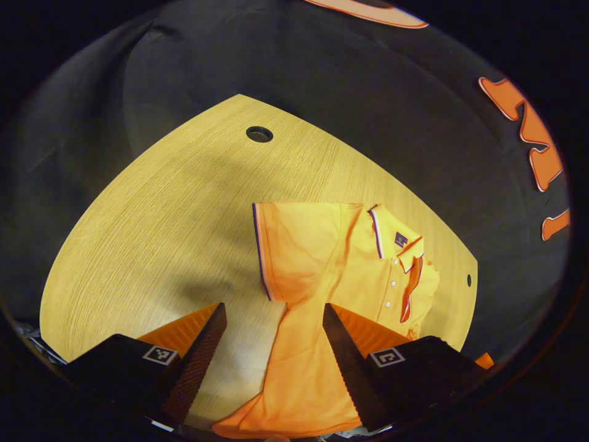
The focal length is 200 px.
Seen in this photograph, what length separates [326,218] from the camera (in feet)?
1.037

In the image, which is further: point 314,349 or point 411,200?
point 411,200

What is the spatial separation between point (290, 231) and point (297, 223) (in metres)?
0.019

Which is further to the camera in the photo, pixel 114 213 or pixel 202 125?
pixel 202 125

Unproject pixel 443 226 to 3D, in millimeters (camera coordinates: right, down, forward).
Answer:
(483, 18, 499)

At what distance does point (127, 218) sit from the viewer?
0.621ft

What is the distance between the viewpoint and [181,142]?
27.4 cm

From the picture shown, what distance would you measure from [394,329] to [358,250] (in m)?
0.183

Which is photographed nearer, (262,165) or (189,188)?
(189,188)

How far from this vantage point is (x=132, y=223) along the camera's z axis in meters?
0.191

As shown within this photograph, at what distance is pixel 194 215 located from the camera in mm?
233

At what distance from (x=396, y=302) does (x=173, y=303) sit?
0.351 m

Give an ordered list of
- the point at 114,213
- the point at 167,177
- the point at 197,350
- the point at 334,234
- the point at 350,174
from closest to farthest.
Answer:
the point at 197,350
the point at 114,213
the point at 167,177
the point at 334,234
the point at 350,174

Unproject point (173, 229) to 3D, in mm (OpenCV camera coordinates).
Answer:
(-151, 11, 213)

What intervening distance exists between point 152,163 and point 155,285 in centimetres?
20.9

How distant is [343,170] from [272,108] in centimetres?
25.4

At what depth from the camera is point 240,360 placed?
172 millimetres

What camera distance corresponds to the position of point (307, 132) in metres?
0.415

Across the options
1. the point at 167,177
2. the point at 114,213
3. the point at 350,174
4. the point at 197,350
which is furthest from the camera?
the point at 350,174

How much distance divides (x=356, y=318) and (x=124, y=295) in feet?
0.810

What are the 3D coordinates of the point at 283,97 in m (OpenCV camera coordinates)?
(-0.017, -0.348, 0.396)

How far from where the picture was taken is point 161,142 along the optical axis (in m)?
0.258

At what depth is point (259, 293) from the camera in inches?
8.76
